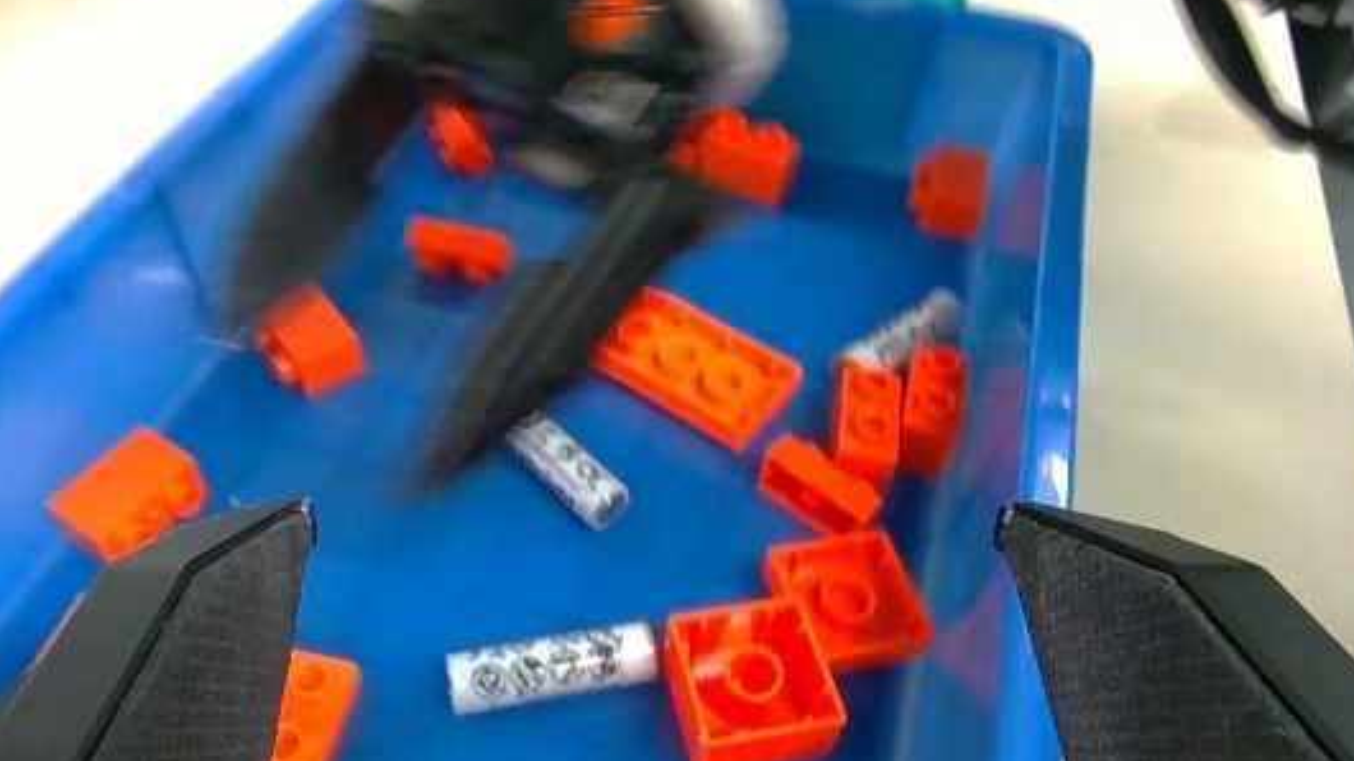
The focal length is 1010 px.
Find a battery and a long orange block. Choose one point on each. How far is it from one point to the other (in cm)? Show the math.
Battery: pixel (496, 678), depth ≈ 22.1 cm
Long orange block: pixel (320, 690), depth ≈ 21.1 cm
Offset in the image plane ≈ 3.6 cm
Depth offset = 22.1 - 21.1 = 1.0 cm
Total distance = √(offset in the image plane² + depth offset²) = √(3.6² + 1.0²) = 3.7 cm
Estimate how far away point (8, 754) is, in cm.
6.0
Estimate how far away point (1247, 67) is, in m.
0.290
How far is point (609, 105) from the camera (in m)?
0.191
